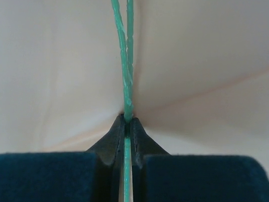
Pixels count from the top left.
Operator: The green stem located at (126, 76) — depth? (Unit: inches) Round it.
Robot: The distance between the lens and the green stem located at (126, 76) is 5 in.
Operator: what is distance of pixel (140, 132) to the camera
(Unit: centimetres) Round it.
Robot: From the viewpoint of this photo, pixel (140, 132) is 11 cm away.
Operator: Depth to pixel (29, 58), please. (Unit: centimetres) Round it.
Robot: Pixel (29, 58) lies at roughly 15 cm from the camera.
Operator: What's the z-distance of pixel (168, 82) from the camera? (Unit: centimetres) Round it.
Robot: The z-distance from the camera to pixel (168, 82) is 13 cm.
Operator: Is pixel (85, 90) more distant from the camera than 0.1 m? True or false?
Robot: True
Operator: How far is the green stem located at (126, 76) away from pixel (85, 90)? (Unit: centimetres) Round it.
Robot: Going straight from the green stem located at (126, 76) to pixel (85, 90) covers 4 cm.
